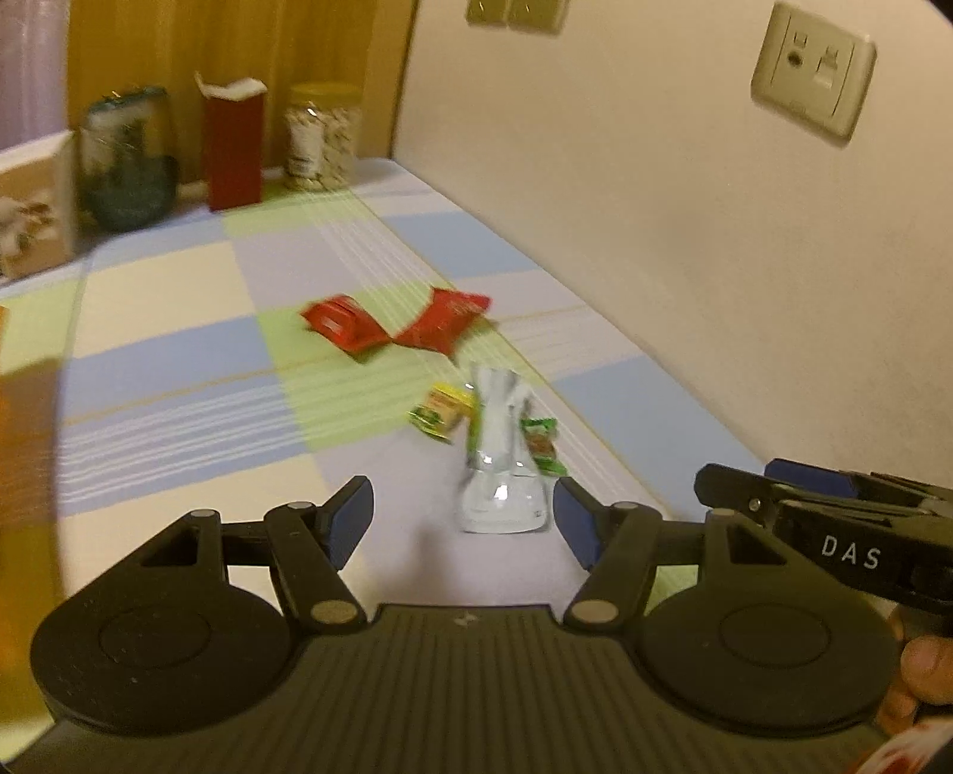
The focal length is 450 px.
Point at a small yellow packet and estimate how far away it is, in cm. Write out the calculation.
Location: (441, 411)
Endpoints: (427, 394), (460, 423)
Apparent size = √((460 − 427)² + (423 − 394)²) = 44 px
Real size ≈ 2.7 cm
Distance = focal length × real size ÷ apparent size = 450 × 2.7 ÷ 44 = 27.6 cm
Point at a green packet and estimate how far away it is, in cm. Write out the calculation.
Location: (542, 444)
Endpoints: (537, 418), (549, 476)
Apparent size = √((549 − 537)² + (476 − 418)²) = 59 px
Real size ≈ 3.7 cm
Distance = focal length × real size ÷ apparent size = 450 × 3.7 ÷ 59 = 28.2 cm
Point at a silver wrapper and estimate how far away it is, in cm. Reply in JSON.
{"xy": [501, 471], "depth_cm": 23.8}
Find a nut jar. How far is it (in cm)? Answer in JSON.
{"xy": [322, 146], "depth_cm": 47.6}
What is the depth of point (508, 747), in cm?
3.6
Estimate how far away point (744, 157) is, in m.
0.253
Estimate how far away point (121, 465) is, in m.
0.202
